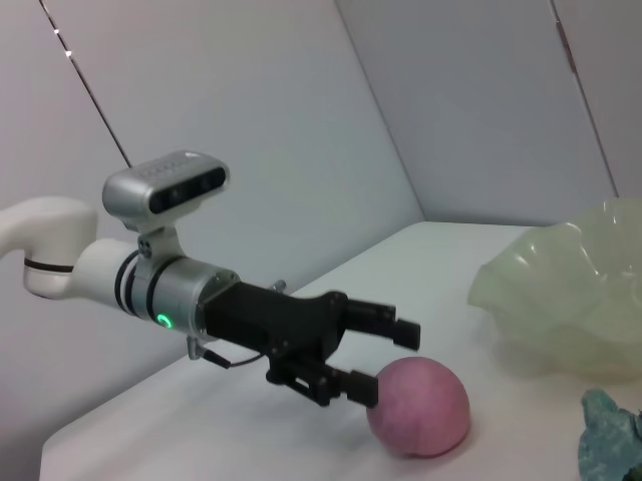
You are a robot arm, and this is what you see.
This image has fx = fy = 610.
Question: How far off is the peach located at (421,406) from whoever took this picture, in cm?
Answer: 39.3 centimetres.

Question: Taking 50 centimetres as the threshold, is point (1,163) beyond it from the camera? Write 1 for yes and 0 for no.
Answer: 1

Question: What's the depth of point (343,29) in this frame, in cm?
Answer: 89.4 centimetres.

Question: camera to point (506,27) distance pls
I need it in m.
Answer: 0.604 metres.

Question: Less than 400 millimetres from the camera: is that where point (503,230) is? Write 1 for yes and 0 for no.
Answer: 0

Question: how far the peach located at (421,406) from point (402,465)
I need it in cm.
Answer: 4.7 centimetres.

